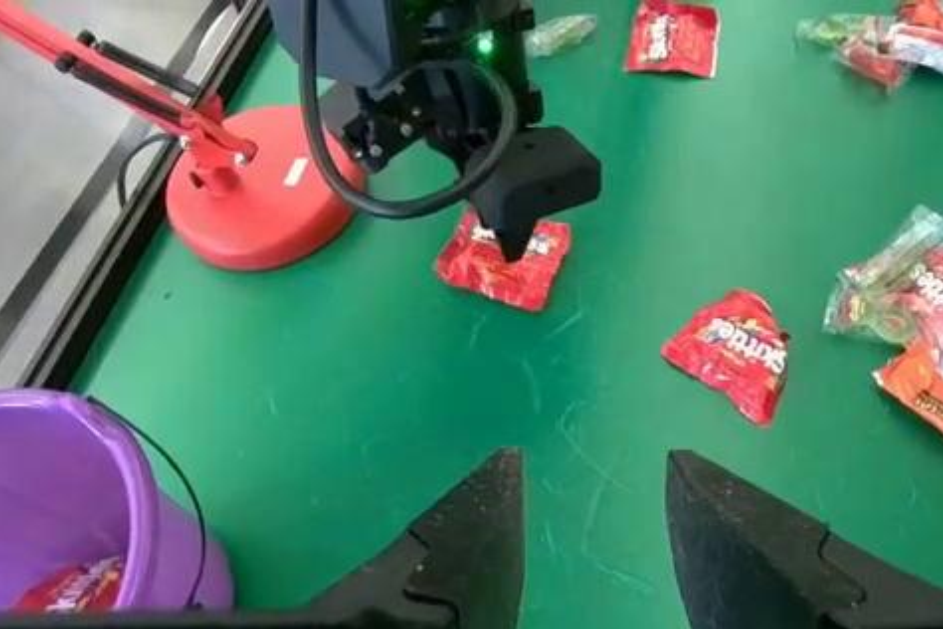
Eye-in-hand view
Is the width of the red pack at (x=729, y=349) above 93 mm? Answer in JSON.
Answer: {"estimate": false}
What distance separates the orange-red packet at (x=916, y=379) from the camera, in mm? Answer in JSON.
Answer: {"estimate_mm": 373}
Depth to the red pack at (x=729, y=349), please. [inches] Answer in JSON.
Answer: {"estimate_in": 15.7}
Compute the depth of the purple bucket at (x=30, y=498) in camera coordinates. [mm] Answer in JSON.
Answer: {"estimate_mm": 324}
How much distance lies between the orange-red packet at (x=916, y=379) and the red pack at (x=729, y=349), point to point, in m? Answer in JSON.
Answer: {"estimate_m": 0.107}
